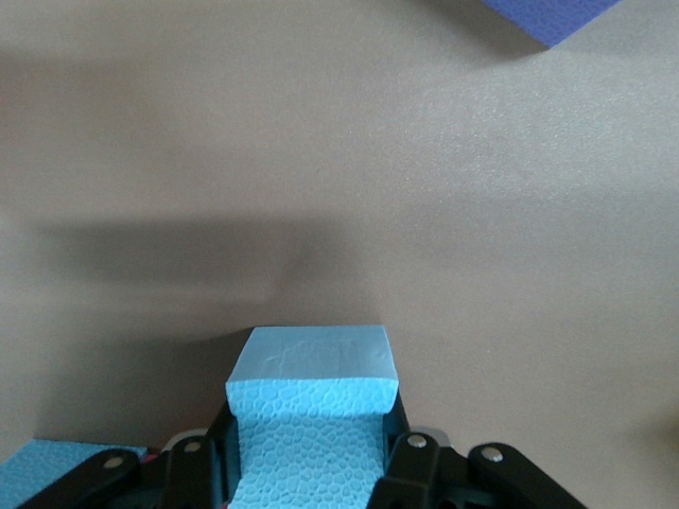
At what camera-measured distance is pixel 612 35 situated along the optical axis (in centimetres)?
16.3

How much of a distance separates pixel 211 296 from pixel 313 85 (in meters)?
0.102

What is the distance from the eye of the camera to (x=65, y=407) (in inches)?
7.87

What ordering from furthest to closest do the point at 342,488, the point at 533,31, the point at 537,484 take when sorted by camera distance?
the point at 533,31, the point at 342,488, the point at 537,484

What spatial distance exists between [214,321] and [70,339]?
7.2cm

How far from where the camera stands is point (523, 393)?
190mm

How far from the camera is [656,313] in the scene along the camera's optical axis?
7.15 inches

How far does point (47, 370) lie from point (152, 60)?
15.3cm

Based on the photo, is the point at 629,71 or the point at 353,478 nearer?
the point at 353,478

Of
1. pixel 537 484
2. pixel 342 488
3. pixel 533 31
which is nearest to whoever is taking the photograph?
pixel 537 484

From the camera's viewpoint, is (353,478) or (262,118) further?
(262,118)

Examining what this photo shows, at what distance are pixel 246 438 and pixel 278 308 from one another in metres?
0.064

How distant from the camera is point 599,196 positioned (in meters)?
0.174

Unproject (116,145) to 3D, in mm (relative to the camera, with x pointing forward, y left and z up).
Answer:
(177, 98, 48)

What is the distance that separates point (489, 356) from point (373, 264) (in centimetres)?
6.9

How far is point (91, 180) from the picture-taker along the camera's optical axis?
180mm

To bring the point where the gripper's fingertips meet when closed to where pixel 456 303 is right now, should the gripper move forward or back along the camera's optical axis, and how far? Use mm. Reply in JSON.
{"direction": "forward", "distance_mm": 20}

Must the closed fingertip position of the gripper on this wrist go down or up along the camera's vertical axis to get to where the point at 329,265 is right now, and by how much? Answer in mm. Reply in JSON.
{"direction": "up", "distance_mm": 56}

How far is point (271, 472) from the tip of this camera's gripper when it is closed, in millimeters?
38

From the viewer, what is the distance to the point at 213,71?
17.1 centimetres

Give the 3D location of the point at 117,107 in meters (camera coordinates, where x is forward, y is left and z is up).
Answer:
(0.175, 0.097, 0.064)

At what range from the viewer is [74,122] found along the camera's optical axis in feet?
0.579

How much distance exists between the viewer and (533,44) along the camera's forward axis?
16.4 cm

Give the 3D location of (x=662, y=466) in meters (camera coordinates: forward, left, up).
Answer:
(0.194, -0.152, -0.100)

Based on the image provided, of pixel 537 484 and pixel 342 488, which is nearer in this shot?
pixel 537 484

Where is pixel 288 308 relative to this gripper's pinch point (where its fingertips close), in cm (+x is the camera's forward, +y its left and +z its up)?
(2.1, 1.3, 3.6)
